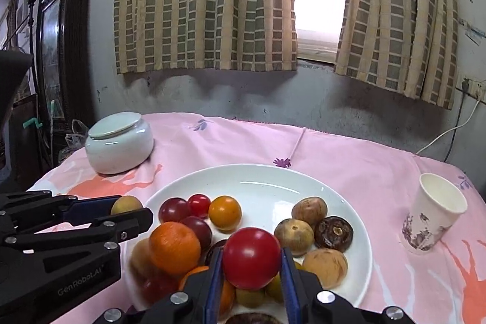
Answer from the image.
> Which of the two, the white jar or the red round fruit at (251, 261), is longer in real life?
The white jar
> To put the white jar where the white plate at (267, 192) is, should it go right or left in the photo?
Right
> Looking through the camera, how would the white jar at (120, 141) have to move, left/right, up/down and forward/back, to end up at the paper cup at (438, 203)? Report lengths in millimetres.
415 millimetres to the right; 100 millimetres down; 152 millimetres back
